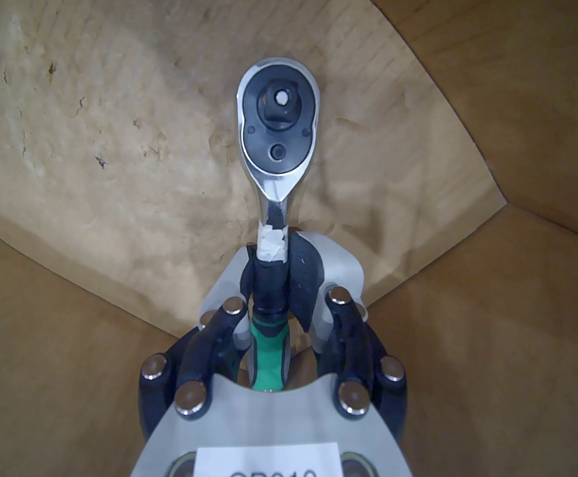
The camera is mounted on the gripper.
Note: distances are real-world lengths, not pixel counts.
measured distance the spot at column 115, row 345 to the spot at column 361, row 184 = 0.17 meters
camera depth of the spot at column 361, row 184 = 0.10 meters
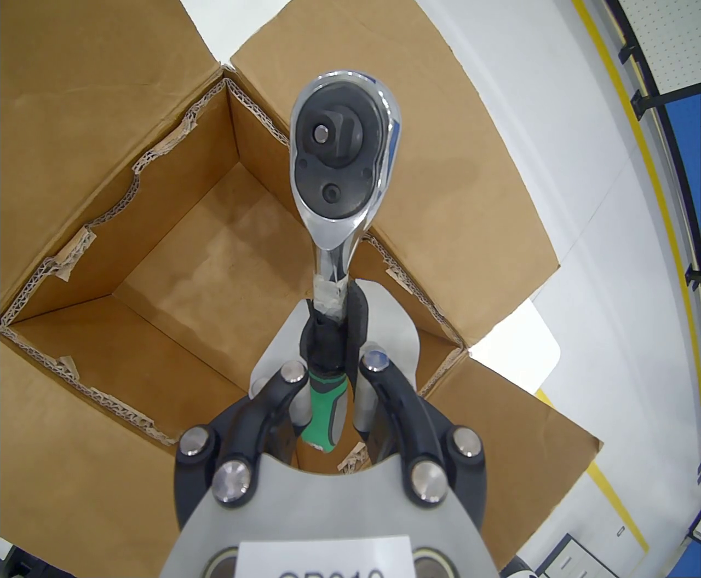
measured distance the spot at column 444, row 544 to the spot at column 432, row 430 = 0.02 meters
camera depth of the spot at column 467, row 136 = 0.21 meters
